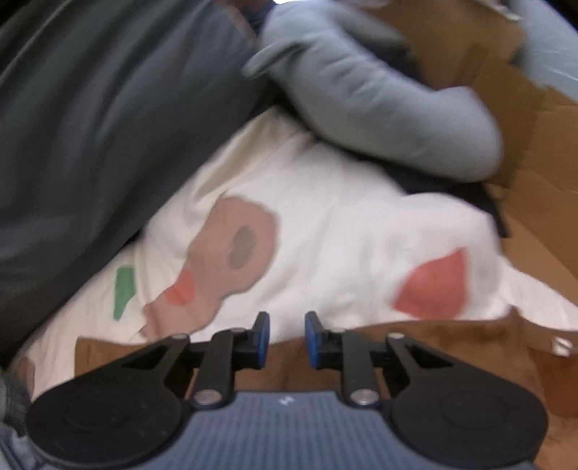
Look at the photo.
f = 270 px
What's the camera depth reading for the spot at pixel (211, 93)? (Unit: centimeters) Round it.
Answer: 20
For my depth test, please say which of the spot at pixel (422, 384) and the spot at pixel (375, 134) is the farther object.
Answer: spot at pixel (375, 134)
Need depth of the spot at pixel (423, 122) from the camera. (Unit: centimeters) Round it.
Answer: 18
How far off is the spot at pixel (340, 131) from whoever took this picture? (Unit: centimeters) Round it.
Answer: 21
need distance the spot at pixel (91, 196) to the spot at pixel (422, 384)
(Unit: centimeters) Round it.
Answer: 26
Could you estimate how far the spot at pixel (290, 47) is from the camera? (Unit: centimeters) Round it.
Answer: 17
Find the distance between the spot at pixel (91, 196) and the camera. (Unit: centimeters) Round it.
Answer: 19
